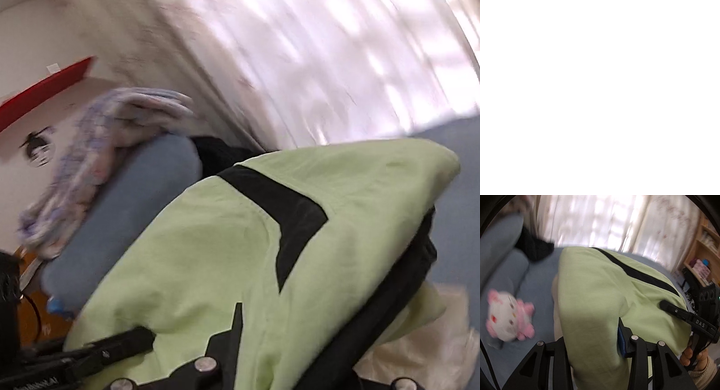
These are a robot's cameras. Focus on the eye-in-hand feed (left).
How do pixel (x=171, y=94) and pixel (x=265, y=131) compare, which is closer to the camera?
pixel (x=171, y=94)
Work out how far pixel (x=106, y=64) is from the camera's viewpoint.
approx. 125.5 centimetres
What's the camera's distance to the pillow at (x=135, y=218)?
approx. 64.4 centimetres
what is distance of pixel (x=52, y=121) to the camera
approx. 108.9 centimetres
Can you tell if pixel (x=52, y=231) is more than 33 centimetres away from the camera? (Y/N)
Y
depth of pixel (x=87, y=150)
approx. 62.6 centimetres
